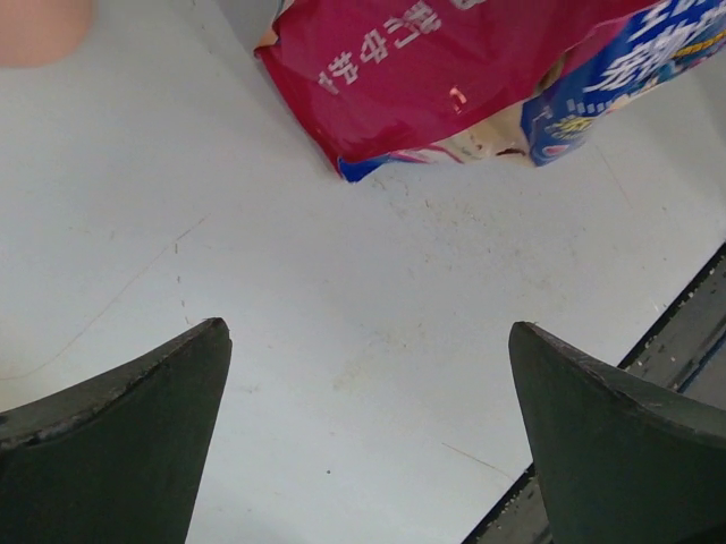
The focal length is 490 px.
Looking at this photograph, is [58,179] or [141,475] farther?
[58,179]

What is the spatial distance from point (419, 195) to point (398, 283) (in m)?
0.067

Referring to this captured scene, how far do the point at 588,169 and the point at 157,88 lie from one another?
333 millimetres

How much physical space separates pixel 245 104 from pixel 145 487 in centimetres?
27.4

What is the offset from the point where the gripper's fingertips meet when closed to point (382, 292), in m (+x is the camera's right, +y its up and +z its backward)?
(0.014, 0.003, -0.203)

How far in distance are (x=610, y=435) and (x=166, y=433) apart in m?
0.089

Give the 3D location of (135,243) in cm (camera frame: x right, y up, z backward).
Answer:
(-14.1, 1.8, -30.5)

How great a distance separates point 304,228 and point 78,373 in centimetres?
16.5

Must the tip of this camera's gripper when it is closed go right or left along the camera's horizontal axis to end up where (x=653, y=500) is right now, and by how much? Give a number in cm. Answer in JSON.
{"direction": "right", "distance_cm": 4.3}

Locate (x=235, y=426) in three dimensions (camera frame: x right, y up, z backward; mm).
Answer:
(-85, -103, -325)

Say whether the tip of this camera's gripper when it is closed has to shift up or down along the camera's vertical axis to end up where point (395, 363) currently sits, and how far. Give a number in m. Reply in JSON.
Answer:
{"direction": "down", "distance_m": 0.049}

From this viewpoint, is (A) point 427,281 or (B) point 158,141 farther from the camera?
(A) point 427,281

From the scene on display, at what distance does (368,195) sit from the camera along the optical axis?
1.141 feet

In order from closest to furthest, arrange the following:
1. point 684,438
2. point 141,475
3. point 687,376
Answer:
1. point 684,438
2. point 141,475
3. point 687,376

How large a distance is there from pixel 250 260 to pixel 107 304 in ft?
0.296

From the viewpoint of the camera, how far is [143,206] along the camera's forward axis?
306mm

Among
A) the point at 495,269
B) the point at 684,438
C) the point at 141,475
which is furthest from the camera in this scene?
the point at 495,269

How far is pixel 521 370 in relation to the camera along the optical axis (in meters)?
0.135

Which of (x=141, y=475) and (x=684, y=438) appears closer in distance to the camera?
(x=684, y=438)

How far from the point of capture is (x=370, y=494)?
0.354 m

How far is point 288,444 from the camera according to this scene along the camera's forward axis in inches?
13.22

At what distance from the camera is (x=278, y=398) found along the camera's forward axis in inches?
13.10

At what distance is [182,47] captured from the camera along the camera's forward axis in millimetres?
310

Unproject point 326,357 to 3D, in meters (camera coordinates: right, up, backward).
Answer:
(-0.026, -0.060, -0.342)

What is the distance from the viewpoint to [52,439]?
69 millimetres

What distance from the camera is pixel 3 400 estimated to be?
28.6cm

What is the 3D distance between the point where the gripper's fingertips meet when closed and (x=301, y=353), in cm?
19.6
